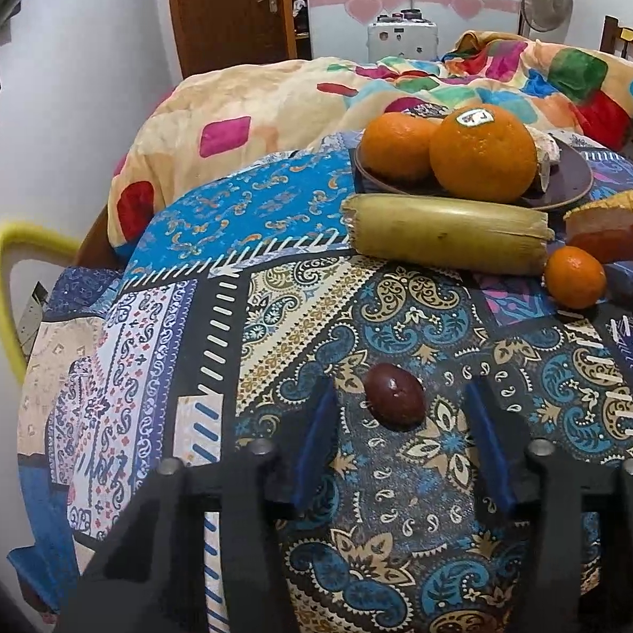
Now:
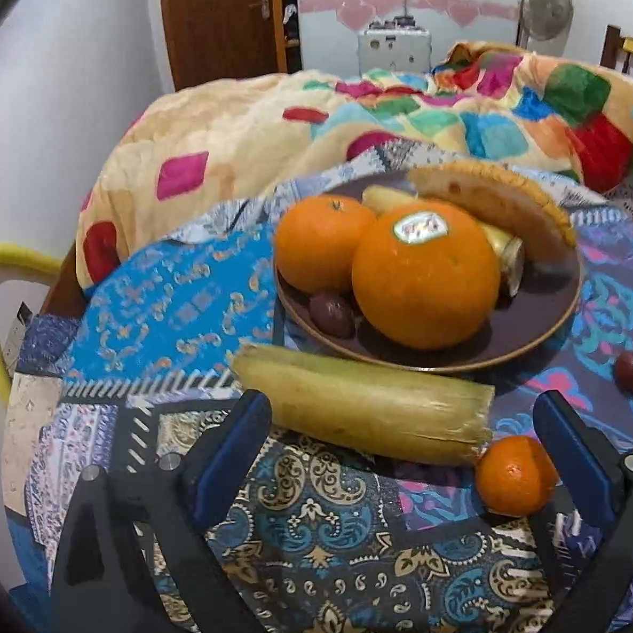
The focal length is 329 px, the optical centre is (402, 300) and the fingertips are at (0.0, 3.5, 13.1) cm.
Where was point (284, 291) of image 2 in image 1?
[371, 175]
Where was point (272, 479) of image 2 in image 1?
[375, 297]
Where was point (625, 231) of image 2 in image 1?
[624, 166]
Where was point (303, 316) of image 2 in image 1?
[390, 189]
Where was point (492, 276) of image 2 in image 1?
[528, 150]
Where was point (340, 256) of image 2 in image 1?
[419, 144]
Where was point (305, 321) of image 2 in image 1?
[395, 188]
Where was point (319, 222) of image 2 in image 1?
[399, 124]
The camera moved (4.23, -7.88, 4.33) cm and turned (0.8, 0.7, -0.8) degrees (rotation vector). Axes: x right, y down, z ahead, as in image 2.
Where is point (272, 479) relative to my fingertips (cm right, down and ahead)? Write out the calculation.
Match in image 1: (375, 297)
Lens distortion: too large to triangulate
Estimated depth ≈ 12.2 cm
Right of the camera ≈ -5.8 cm
Down from the camera ≈ 7.9 cm
Offset = (right, down, depth) − fingertips = (-5.8, 7.9, 12.2) − (0.0, 3.5, 13.1) = (-5.8, 4.4, -0.9) cm
Would closing now pinch that exact spot? no
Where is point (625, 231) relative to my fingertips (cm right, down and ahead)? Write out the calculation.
Match in image 1: (624, 166)
Lens distortion: too large to triangulate
Estimated depth ≈ 24.4 cm
Right of the camera ≈ 20.3 cm
Down from the camera ≈ -6.3 cm
Offset = (right, down, depth) − fingertips = (20.3, -6.3, 24.4) − (0.0, 3.5, 13.1) = (20.3, -9.8, 11.3) cm
Would closing now pinch that exact spot? no
